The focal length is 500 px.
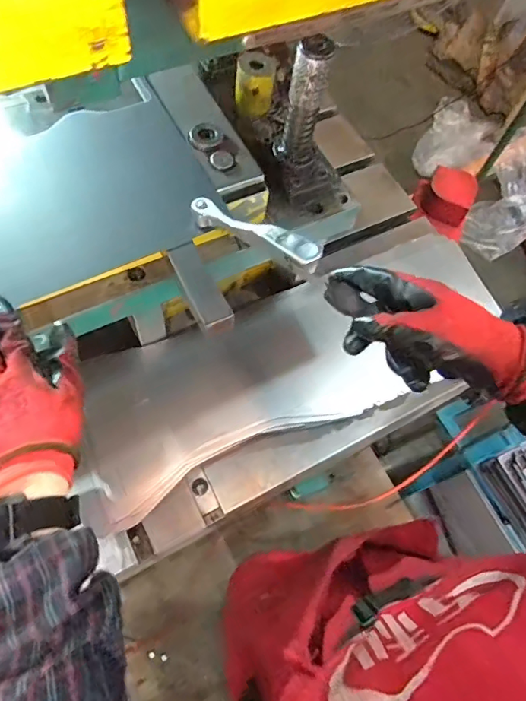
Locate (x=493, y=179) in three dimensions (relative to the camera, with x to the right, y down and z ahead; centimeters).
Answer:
(99.5, -73.8, 214.5)

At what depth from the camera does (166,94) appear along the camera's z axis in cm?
56.4

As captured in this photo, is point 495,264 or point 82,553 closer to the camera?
point 82,553

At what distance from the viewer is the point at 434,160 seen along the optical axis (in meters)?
2.38

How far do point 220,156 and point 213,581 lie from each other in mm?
1051

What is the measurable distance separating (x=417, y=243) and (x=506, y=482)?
1.809 ft

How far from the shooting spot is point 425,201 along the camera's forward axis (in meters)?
1.40

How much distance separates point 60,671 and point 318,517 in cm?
110.5

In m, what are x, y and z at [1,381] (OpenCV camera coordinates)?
(-0.208, 0.024, 0.400)

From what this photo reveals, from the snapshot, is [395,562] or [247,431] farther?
[247,431]

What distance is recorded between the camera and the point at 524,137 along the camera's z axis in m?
2.23

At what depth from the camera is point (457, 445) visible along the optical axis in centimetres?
114.8

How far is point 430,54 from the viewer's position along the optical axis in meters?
2.44

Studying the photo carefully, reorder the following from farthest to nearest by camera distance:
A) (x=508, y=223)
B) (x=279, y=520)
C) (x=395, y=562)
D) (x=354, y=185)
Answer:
(x=508, y=223) → (x=279, y=520) → (x=354, y=185) → (x=395, y=562)

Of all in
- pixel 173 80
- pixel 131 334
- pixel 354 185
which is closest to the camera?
pixel 173 80

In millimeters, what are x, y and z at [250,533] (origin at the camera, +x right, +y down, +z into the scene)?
(-33, 464, 1320)

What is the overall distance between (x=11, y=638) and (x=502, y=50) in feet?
9.18

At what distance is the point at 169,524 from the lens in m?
0.69

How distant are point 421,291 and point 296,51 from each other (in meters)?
0.29

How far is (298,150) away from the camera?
0.59m

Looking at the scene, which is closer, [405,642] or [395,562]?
[405,642]

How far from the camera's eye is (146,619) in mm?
1169

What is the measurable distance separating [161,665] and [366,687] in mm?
1049
